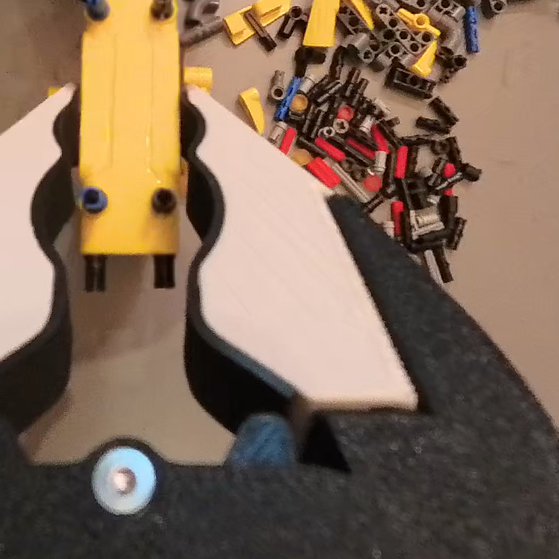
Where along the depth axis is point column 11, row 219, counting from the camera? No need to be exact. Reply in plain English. From where the picture was taken, point column 11, row 219 is about 3 in away.
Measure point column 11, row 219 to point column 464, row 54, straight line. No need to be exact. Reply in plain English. The Euclidean distance from point column 11, row 219 to point column 464, row 54 measures 11 in.
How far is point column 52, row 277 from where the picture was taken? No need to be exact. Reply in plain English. The depth of point column 52, row 277 is 3 in.
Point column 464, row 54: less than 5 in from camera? No
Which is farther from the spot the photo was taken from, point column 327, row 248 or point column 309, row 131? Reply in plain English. Between point column 309, row 131 and point column 327, row 248, the one that lies farther from the camera is point column 309, row 131.
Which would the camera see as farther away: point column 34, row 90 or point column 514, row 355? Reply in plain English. Of point column 34, row 90 and point column 514, row 355, the camera is farther from point column 514, row 355.
